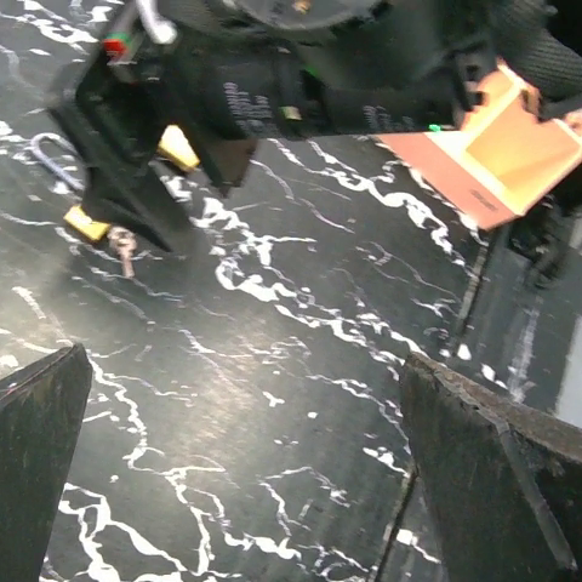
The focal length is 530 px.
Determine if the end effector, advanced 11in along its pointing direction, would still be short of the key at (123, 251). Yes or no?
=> No
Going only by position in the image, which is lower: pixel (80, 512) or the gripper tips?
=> In the image, pixel (80, 512) appears lower than the gripper tips.
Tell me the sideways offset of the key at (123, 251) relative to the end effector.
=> It's 86mm to the left.
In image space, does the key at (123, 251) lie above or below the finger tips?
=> In the camera image, the key at (123, 251) is above the finger tips.
